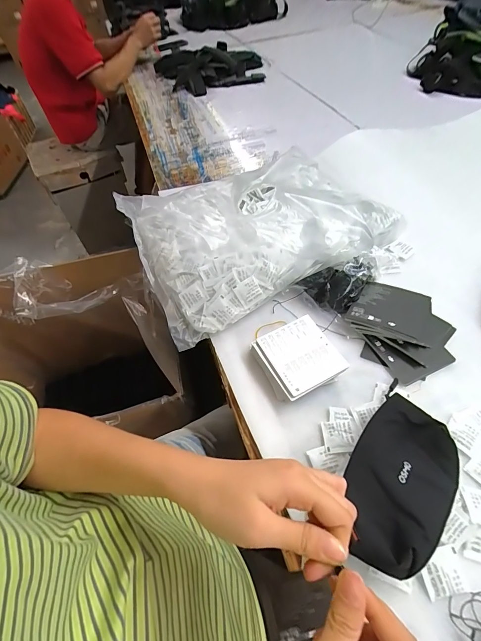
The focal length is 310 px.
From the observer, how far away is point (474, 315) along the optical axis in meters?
0.506

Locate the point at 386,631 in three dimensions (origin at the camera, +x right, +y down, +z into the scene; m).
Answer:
(0.082, 0.175, 0.177)

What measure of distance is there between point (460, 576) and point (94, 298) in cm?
94.3

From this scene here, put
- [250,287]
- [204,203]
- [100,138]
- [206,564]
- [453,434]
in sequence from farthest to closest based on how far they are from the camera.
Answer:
1. [100,138]
2. [204,203]
3. [250,287]
4. [453,434]
5. [206,564]

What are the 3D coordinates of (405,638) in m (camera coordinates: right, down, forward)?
(0.091, 0.175, 0.173)

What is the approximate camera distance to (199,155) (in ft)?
3.026

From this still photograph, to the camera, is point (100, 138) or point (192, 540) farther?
point (100, 138)

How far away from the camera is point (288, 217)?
1.817ft

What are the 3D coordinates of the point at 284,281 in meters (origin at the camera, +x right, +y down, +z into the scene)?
(0.072, -0.065, 0.517)

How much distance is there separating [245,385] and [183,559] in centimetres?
21.5

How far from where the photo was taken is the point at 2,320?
96.9 centimetres

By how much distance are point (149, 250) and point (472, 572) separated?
619mm

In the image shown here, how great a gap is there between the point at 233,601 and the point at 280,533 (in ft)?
0.677

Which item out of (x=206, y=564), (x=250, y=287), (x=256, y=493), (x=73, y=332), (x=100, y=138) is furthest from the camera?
(x=100, y=138)

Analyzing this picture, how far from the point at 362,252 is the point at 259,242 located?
7.47 inches

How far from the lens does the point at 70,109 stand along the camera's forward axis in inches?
63.16

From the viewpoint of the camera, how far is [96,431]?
0.303 metres

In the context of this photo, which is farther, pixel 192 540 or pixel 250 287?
pixel 250 287

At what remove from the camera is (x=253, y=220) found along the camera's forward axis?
546 mm

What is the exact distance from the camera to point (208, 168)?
0.868m

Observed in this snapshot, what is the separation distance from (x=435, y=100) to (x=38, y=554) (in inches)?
61.15

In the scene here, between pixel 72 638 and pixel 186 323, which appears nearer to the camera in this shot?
pixel 72 638

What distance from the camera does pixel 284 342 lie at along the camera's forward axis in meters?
0.456
